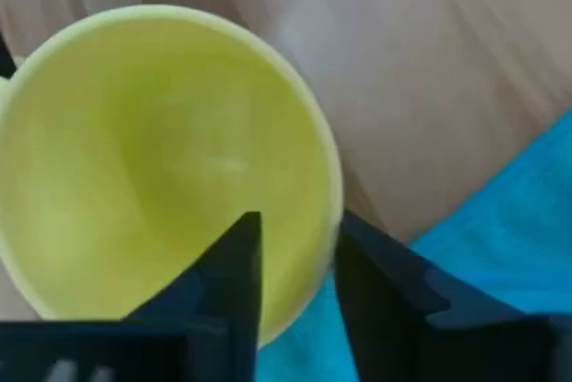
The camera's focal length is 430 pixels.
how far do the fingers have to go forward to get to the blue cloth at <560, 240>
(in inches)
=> 1.3 in.
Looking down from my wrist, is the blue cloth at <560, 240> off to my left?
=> No.
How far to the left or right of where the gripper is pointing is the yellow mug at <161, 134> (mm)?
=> Left by 42 mm.
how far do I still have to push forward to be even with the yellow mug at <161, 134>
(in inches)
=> 1.6 in.
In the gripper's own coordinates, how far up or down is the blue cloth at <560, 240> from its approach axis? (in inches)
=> Down by 1.0 in.
